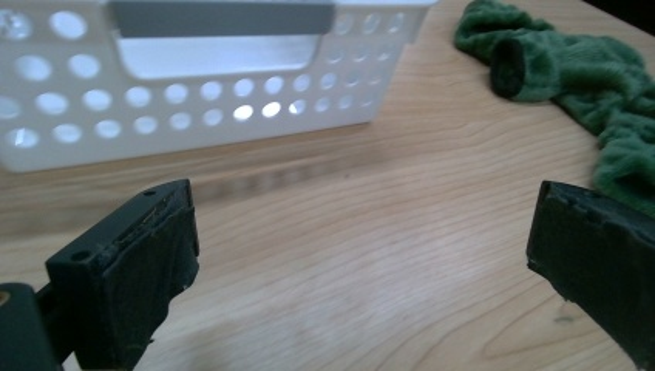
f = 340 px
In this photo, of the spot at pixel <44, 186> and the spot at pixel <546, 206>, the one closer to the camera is the spot at pixel <546, 206>.
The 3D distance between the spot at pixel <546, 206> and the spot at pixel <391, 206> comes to 10 cm.
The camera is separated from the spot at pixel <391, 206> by 18 cm.
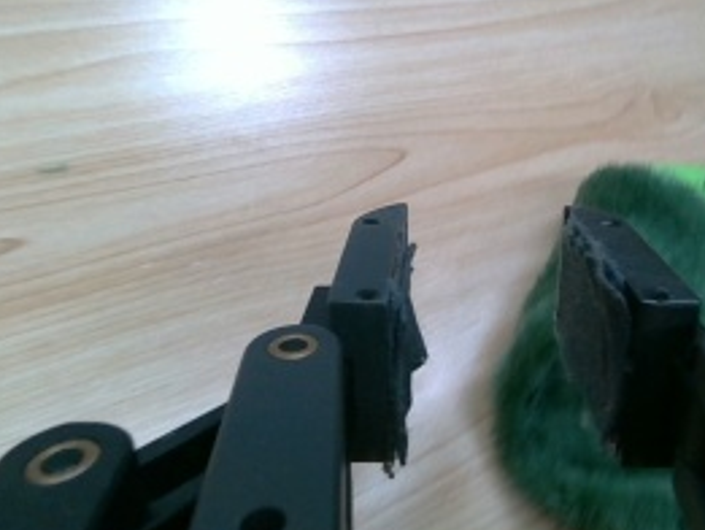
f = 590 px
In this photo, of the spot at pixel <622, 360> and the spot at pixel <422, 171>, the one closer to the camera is the spot at pixel <622, 360>.
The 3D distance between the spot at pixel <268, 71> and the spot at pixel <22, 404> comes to 11 cm.
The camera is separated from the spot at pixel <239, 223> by 15 cm.
